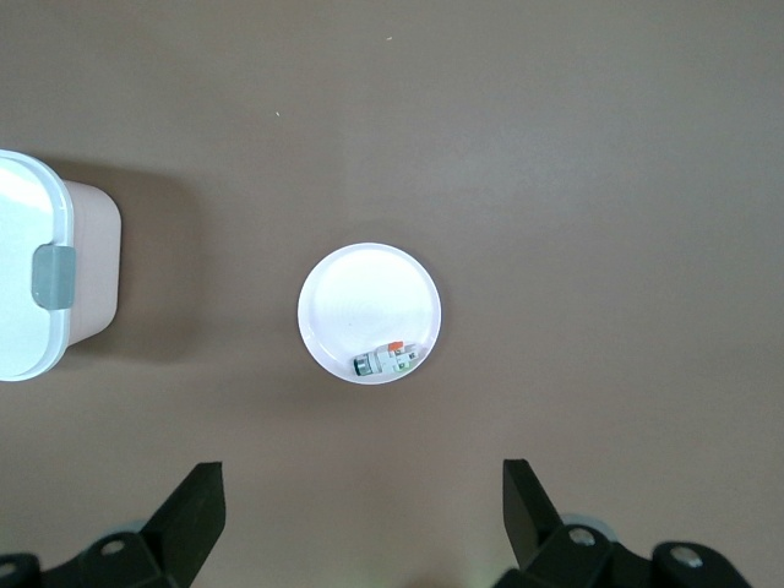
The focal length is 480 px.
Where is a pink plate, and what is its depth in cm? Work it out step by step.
Position in the image: (368, 301)
Edges: (298, 313), (441, 313)
Apparent span = 441 - 298 = 143 px
True span ≈ 18.6 cm
Depth = focal length · true span / apparent span = 480 · 18.6 / 143 = 62.4 cm
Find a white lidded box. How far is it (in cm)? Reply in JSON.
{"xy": [36, 282], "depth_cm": 47.4}
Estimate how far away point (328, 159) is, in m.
0.606
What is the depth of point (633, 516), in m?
0.658
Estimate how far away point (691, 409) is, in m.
0.635
